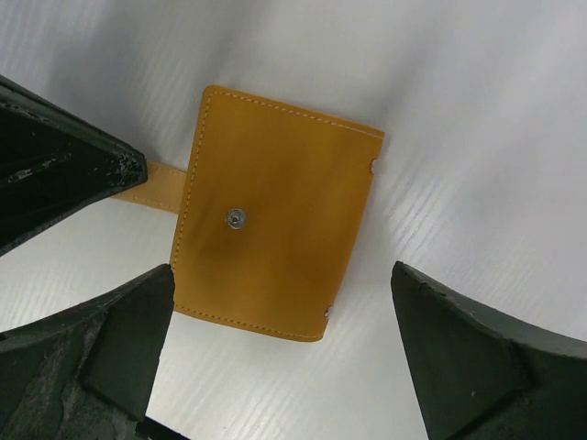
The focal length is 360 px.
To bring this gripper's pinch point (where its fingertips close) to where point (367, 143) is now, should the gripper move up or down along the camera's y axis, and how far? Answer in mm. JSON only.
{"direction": "up", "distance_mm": 55}

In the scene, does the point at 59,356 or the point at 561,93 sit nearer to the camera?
the point at 59,356

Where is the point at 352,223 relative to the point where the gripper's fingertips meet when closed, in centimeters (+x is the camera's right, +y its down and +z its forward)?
(3.1, -2.0, 1.5)

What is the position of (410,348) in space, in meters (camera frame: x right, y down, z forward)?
(0.042, 0.045, 0.128)

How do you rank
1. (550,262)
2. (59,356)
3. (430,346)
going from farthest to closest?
(550,262)
(430,346)
(59,356)

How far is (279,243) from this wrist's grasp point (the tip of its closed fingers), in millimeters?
19

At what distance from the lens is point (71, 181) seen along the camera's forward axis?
14.0 centimetres

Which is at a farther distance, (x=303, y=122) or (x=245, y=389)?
(x=245, y=389)

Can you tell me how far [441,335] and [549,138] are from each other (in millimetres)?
119

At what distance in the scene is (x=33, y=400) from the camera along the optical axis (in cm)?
6.5

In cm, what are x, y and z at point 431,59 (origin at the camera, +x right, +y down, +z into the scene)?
(6.1, -7.2, 15.7)

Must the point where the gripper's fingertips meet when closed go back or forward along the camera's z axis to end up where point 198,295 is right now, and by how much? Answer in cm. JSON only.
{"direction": "forward", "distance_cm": 2.0}

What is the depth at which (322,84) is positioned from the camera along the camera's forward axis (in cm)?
16.2

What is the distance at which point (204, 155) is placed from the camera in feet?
0.51

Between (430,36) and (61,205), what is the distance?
0.17 m

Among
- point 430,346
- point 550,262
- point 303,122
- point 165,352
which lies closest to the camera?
point 430,346

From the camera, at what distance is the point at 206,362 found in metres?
0.20

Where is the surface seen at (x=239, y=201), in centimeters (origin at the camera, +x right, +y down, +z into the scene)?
(-2.4, -1.0, 15.9)

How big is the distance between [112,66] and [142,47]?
17 mm

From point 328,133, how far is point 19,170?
0.384 feet

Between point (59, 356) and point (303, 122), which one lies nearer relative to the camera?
point (59, 356)

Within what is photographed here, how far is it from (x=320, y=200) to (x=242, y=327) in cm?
7.2

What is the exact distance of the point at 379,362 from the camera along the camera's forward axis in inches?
7.59

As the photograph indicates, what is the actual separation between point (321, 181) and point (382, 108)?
4.4cm

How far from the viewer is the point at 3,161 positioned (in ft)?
0.39

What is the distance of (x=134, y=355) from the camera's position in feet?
0.35

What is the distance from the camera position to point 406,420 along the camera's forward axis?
7.88 inches
